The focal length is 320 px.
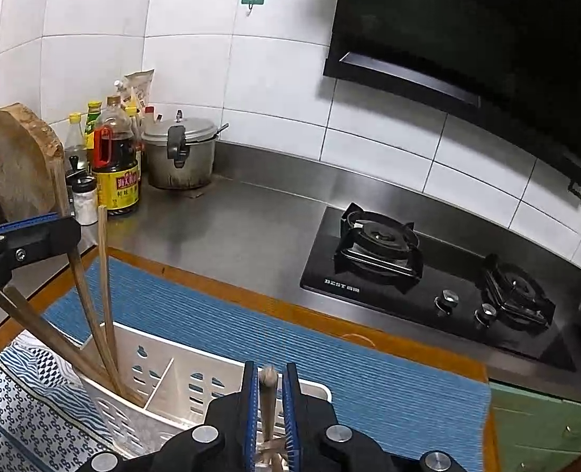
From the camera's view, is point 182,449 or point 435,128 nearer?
point 182,449

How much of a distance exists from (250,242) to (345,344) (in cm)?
35.3

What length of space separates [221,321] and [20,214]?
1.950 ft

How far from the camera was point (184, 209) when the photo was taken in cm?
79.7

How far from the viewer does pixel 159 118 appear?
3.206 feet

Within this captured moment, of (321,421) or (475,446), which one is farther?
(475,446)

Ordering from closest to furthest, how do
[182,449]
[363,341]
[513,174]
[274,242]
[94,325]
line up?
[182,449] → [94,325] → [363,341] → [274,242] → [513,174]

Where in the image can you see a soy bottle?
(117, 170)

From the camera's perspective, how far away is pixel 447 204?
35.65 inches

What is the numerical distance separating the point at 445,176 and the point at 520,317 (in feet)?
1.501

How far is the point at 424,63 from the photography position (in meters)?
0.722

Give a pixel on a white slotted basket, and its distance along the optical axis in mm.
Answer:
(182,370), 242 mm

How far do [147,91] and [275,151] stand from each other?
0.498 metres

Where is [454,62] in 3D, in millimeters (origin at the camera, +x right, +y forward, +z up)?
(433, 688, 473)

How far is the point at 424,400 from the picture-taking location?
1.204ft

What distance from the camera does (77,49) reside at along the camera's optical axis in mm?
636

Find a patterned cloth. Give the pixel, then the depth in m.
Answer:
[19, 432], 0.216 m

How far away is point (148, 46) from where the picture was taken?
0.902m

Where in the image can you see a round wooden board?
(14, 160)

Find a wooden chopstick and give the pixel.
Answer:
[77, 275]

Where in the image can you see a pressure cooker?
(179,154)

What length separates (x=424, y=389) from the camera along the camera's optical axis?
1.249 feet

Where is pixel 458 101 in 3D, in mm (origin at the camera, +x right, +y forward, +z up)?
(455, 745, 381)
